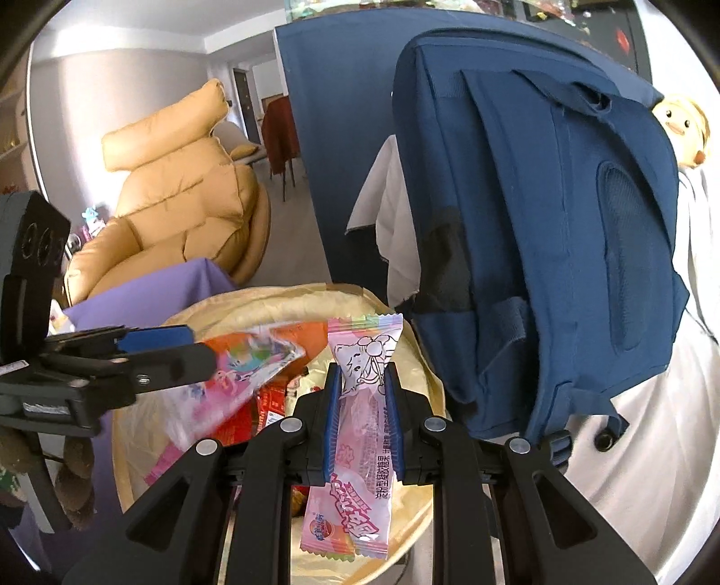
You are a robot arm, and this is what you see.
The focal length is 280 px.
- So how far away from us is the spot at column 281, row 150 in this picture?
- 184.0 centimeters
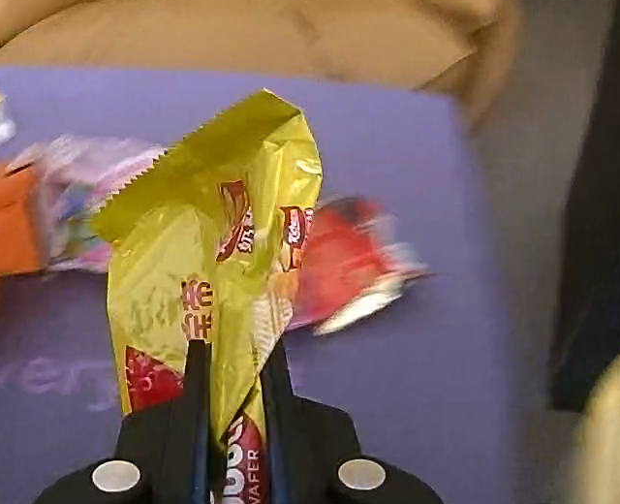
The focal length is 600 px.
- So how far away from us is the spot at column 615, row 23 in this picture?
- 83.4 centimeters
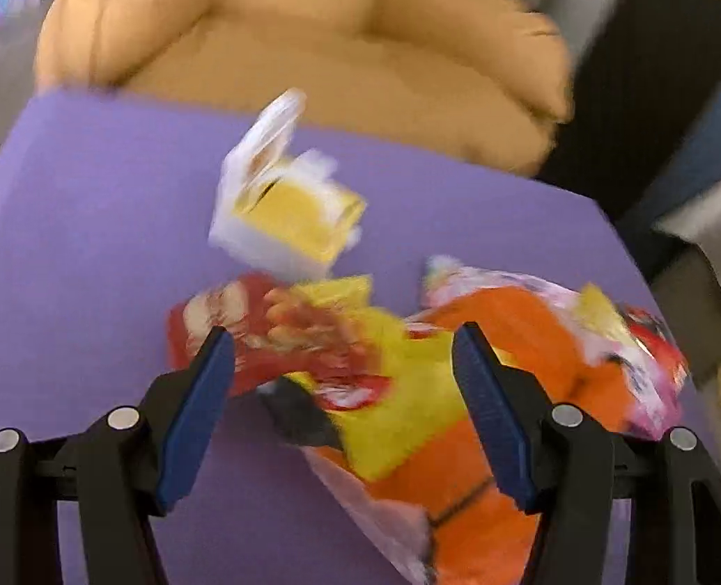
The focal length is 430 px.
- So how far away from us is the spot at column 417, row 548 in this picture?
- 12.8 centimeters
